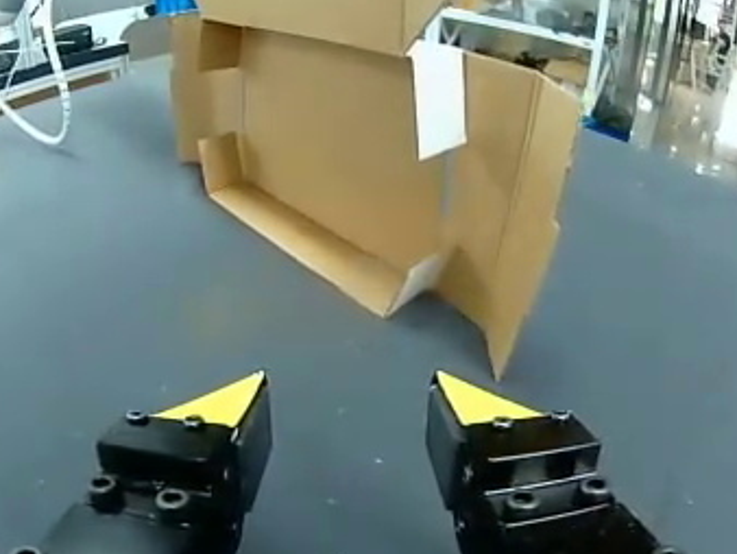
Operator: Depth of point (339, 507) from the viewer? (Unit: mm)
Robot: 159 mm
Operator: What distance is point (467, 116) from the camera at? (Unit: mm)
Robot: 201 mm
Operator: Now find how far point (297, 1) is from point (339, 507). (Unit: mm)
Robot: 226 mm
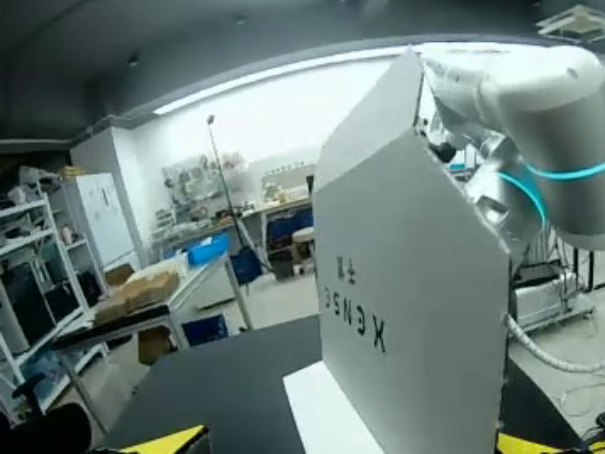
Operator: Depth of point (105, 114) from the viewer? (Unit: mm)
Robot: 4241 mm
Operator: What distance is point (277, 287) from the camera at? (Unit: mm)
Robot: 3727 mm
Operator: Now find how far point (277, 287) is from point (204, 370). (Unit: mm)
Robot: 3070 mm
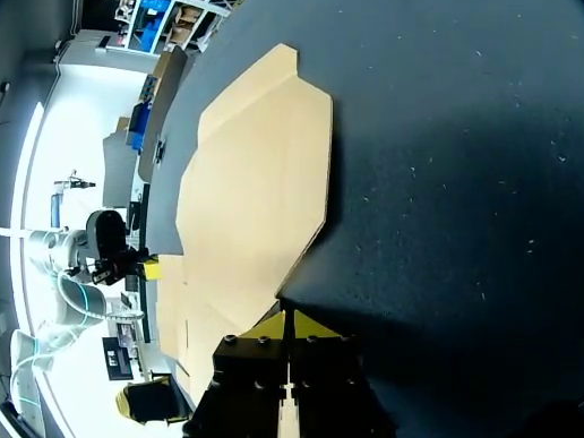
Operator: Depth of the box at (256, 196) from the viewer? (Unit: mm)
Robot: 152 mm
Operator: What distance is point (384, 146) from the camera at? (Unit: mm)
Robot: 87 mm
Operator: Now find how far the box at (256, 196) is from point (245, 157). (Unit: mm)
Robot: 37 mm
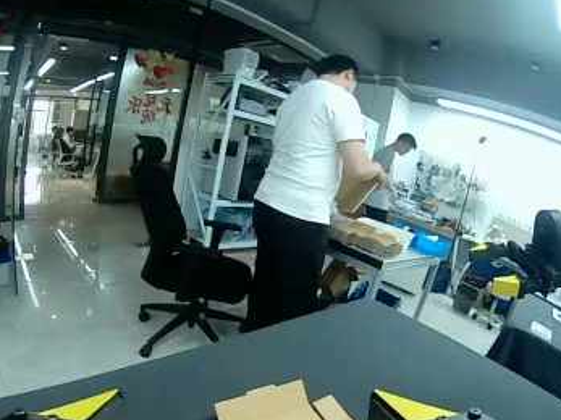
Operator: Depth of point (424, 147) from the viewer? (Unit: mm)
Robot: 4766 mm
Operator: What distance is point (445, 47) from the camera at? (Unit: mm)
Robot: 3959 mm
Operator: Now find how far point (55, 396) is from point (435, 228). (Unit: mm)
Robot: 4430 mm
